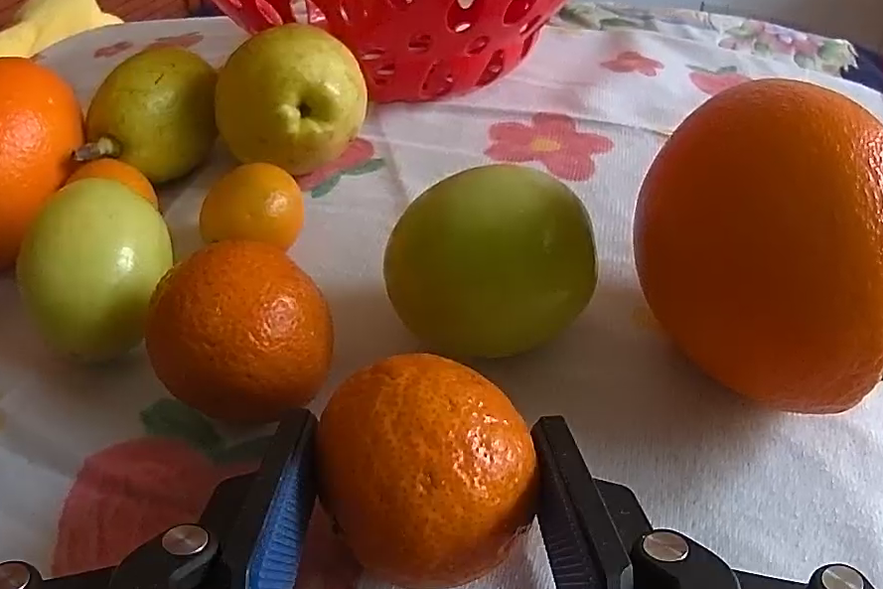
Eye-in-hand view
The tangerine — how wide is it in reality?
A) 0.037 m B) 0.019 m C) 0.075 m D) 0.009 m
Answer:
A
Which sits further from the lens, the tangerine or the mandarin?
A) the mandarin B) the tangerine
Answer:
A
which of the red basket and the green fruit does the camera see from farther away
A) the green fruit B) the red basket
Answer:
B
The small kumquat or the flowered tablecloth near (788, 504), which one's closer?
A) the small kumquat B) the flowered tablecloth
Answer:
B
